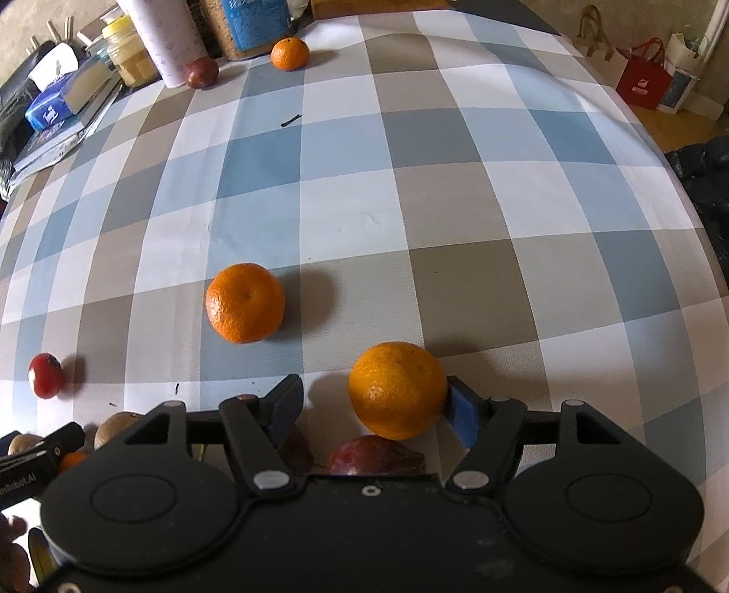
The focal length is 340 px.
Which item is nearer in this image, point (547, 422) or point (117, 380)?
point (547, 422)

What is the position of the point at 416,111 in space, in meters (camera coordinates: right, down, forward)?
(0.036, -0.160, 0.255)

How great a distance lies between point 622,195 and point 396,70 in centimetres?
23.7

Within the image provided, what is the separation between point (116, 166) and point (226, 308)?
28.1 centimetres

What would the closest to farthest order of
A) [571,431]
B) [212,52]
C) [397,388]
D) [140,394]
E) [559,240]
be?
[571,431] → [397,388] → [140,394] → [559,240] → [212,52]

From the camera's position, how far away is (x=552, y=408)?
0.160 metres

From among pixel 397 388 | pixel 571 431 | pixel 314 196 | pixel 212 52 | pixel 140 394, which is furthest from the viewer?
pixel 212 52

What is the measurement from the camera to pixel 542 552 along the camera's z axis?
3.6cm

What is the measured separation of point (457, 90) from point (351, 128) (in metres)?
0.109

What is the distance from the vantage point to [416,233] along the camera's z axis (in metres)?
0.218

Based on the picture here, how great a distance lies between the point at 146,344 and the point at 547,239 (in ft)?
0.933

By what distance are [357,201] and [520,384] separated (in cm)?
15.9

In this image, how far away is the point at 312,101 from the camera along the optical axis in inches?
10.52

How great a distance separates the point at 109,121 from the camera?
0.306m

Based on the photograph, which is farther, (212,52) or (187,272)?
(212,52)

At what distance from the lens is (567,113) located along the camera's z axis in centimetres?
24.8

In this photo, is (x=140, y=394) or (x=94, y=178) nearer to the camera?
(x=140, y=394)

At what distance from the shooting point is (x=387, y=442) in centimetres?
14.1

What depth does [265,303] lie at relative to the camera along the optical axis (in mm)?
168

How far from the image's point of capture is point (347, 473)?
5.15 inches

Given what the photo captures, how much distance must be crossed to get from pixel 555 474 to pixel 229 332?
6.13 inches

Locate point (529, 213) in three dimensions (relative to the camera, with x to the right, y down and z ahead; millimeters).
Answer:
(111, -62, 220)

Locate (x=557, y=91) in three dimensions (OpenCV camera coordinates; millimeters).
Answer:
(184, -208, 255)
